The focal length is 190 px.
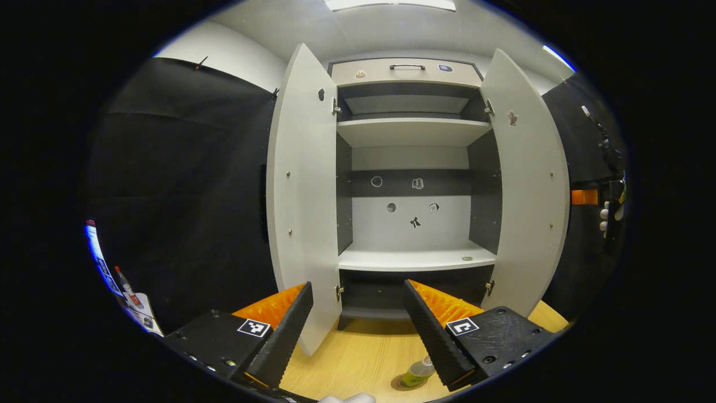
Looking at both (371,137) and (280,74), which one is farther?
(280,74)

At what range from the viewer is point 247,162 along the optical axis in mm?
804

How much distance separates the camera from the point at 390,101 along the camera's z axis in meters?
0.548

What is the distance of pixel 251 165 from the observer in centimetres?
82.8

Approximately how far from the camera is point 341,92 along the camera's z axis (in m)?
0.482

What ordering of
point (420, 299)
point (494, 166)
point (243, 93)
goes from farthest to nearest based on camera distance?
1. point (243, 93)
2. point (494, 166)
3. point (420, 299)

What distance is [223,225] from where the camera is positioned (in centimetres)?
68.5

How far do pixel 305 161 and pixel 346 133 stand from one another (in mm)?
291

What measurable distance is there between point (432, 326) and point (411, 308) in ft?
0.139

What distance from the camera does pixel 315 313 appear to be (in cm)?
30.2

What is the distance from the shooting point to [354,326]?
0.518 m

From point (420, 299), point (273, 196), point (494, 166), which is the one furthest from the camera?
point (494, 166)

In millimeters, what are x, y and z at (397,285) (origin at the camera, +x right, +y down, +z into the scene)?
(156, 374, 639)

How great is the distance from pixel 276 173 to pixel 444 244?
0.630 meters

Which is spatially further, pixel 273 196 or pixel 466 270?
pixel 466 270

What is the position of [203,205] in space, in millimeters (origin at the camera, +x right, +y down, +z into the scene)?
(-684, 15, 592)

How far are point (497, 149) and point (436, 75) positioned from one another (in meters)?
0.302

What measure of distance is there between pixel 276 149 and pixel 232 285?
0.901 meters

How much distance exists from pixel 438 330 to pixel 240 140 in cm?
102.7

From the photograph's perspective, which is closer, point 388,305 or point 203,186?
point 388,305

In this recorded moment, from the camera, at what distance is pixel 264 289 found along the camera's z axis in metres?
0.860

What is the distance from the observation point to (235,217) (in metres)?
0.749

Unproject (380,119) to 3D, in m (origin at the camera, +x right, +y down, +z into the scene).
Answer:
(0.061, -0.255, 0.452)
